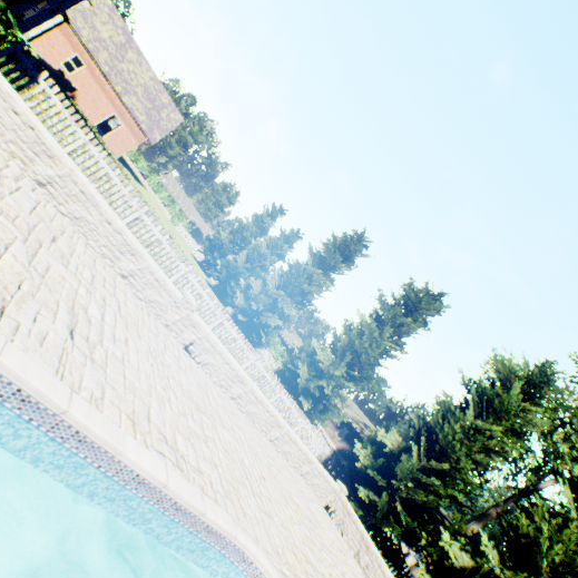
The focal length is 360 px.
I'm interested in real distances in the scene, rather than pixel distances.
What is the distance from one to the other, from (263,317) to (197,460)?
22.0 meters

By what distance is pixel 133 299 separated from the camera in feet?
26.5

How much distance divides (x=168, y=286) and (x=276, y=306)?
70.2 ft

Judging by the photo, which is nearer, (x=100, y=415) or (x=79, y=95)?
(x=100, y=415)

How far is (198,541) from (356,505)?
12661 millimetres

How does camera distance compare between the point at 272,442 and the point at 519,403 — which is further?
the point at 519,403

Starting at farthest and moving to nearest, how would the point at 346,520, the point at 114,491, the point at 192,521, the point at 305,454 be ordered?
the point at 346,520 → the point at 305,454 → the point at 192,521 → the point at 114,491

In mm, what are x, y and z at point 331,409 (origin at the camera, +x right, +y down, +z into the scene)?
(2413, 6925, 21491)

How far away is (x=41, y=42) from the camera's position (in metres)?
25.8

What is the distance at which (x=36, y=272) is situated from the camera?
184 inches

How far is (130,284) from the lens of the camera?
824 centimetres

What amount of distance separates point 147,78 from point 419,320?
32.8m

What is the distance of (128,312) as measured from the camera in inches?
283

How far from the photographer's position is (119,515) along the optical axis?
14.5 feet

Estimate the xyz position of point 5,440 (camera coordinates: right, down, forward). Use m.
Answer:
(-2.77, 1.46, 3.46)

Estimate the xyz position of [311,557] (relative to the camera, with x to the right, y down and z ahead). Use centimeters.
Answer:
(47, 595, 844)

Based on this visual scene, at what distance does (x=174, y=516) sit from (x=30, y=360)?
2.83 metres

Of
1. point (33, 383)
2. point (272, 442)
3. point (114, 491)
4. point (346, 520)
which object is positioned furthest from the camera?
point (346, 520)

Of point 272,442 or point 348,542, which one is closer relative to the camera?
point 272,442

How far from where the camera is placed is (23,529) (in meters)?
3.96

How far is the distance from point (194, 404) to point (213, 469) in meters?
1.53

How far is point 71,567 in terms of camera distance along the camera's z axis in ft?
14.6

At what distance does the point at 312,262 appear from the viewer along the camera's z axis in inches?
1197
